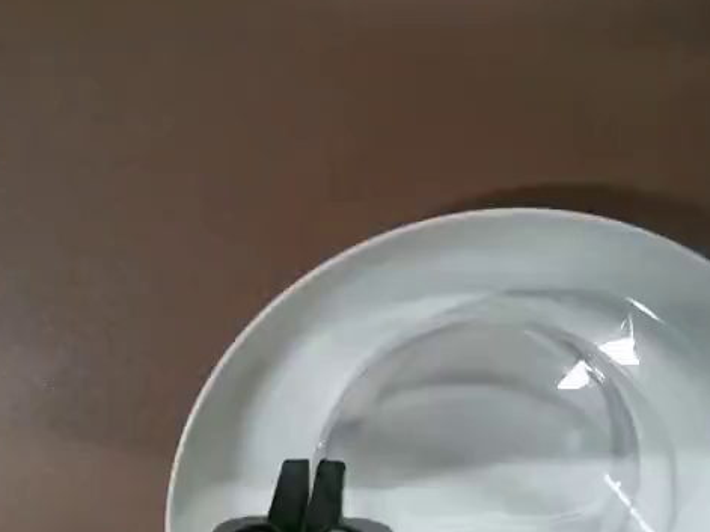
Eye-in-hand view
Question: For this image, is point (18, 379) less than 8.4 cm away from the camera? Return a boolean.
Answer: False

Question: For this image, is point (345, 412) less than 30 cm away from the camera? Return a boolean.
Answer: True

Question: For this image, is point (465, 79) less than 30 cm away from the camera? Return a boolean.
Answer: True

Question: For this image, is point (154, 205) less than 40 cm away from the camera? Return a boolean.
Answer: True

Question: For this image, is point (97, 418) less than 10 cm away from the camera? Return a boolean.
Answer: False

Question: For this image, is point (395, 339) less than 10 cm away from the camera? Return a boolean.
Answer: False

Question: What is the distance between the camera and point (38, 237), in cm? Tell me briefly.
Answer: About 17 cm.

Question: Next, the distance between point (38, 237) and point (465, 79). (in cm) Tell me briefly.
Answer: About 13 cm.

